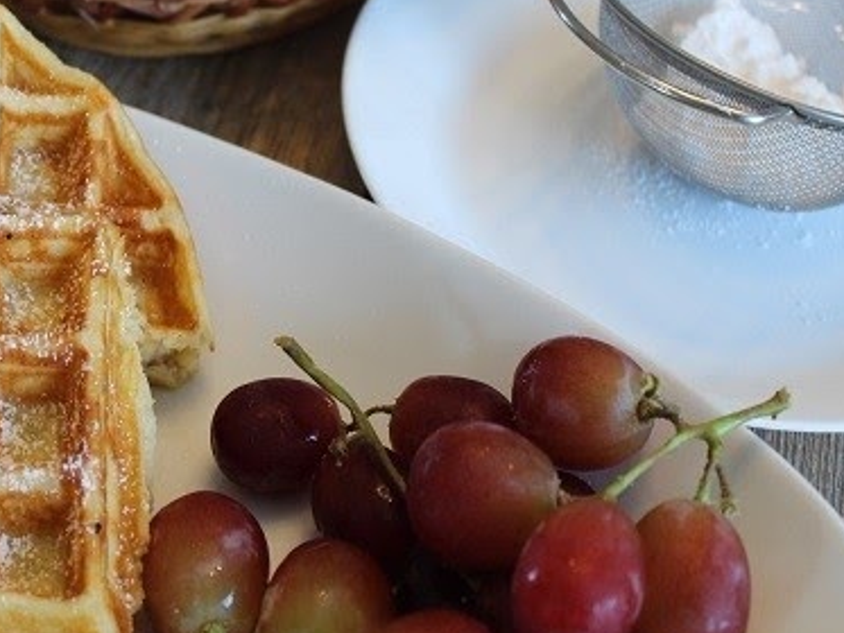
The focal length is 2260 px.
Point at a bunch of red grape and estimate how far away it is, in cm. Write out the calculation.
Pixel: (453, 548)
Edge pixels: (145, 566), (734, 530)
Span in pixels = sqrt((734 - 145)^2 + (566 - 530)^2) = 590 px
True span: about 8.5 cm
Distance from the camera = focal length * true span / span in pixels = 2260 * 8.5 / 590 = 32.6 cm
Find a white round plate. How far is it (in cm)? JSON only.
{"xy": [587, 175], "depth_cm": 43.8}
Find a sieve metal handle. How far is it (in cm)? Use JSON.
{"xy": [630, 66], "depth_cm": 41.8}
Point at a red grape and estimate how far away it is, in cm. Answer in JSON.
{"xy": [691, 593], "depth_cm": 32.1}
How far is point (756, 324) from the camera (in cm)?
40.4
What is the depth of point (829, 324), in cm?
40.3
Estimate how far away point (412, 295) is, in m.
0.385
